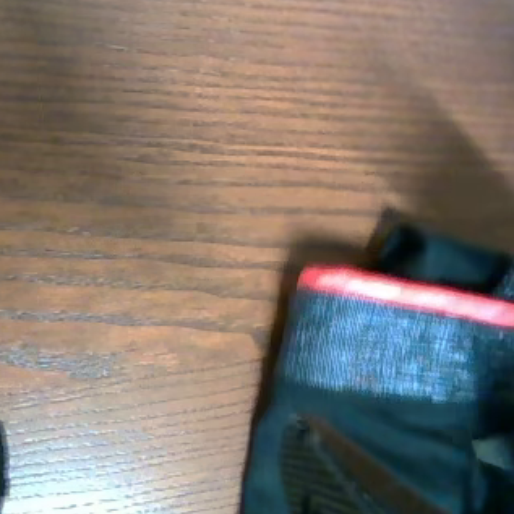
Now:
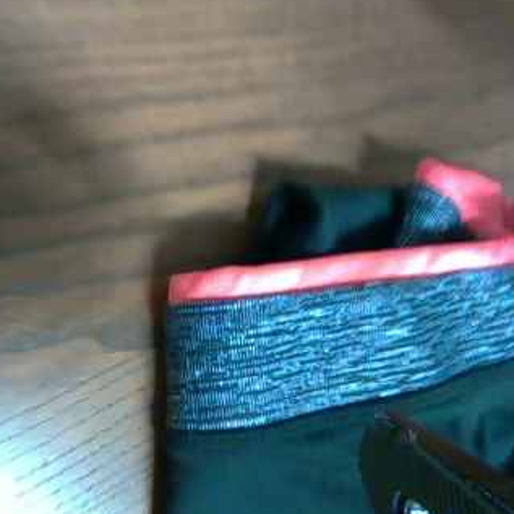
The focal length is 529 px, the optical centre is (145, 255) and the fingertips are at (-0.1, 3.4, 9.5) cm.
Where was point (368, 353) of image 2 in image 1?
[432, 364]
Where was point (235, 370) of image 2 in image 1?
[331, 343]
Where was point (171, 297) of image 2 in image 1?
[297, 284]
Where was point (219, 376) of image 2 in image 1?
[318, 343]
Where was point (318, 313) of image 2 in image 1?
[404, 323]
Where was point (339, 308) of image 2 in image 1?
[421, 325]
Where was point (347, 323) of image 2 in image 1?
[424, 338]
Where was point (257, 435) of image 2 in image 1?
[333, 392]
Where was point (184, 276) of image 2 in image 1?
[311, 267]
